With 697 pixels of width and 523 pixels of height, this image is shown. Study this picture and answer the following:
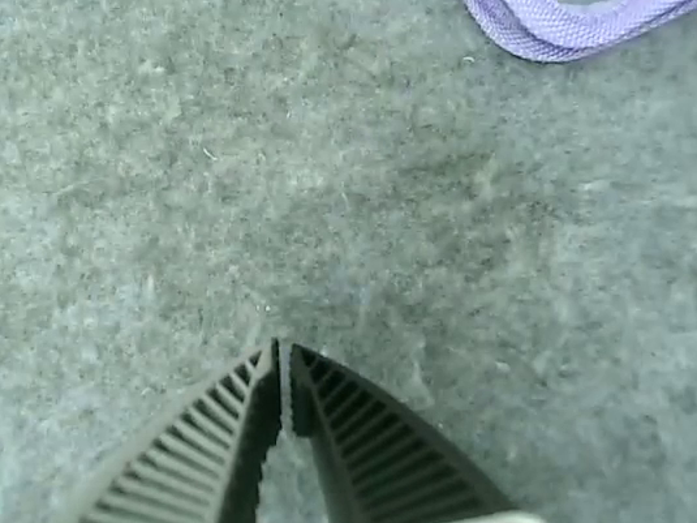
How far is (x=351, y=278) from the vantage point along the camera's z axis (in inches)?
6.41

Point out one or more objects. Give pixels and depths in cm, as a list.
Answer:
- pouch (588, 9): 16.8 cm

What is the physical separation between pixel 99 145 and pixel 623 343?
15.9 cm

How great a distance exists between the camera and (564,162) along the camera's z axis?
0.560ft

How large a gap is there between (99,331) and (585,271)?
13.4 cm

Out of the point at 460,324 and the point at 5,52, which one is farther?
the point at 5,52

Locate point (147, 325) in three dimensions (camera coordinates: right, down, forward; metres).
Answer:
(-0.056, 0.018, 0.161)

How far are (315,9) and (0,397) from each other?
0.484ft

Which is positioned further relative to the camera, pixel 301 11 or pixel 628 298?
pixel 301 11

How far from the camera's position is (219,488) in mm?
86

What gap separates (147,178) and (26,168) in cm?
3.8

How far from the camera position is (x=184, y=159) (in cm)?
17.5

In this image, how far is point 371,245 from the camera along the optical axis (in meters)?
0.165

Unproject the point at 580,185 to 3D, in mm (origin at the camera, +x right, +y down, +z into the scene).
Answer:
(65, -21, 168)

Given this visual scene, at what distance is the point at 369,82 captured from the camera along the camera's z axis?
18.0 cm

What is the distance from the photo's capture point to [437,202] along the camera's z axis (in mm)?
168

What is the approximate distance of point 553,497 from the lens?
145mm
